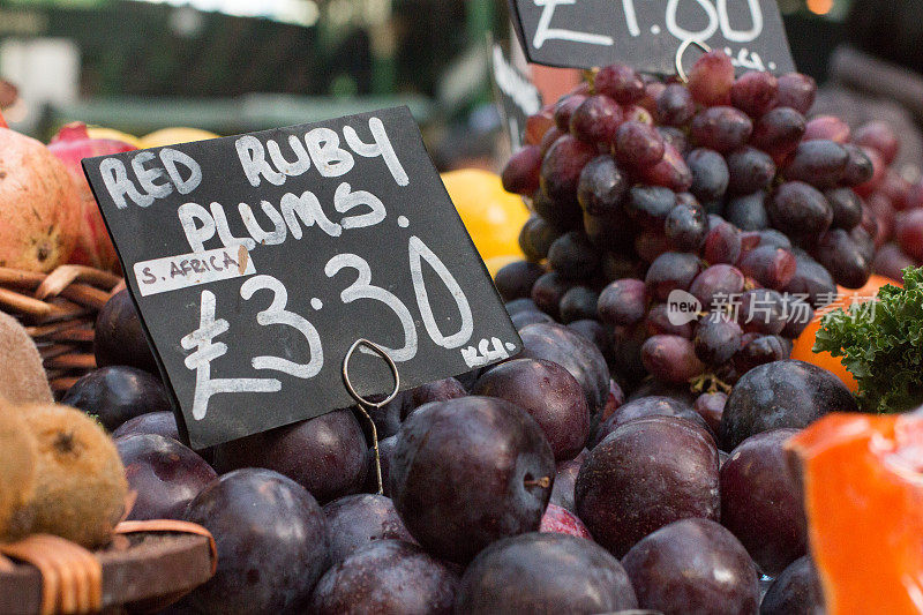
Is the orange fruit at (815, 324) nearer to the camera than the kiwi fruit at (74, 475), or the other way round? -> the kiwi fruit
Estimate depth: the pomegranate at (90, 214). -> Looks like 696 mm.
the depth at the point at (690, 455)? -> I'd estimate 459 mm.
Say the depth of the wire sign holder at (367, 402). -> I'd estimate 495 mm.
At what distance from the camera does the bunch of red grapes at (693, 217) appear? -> 598 mm, roughly.
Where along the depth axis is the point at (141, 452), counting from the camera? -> That's 457 mm.
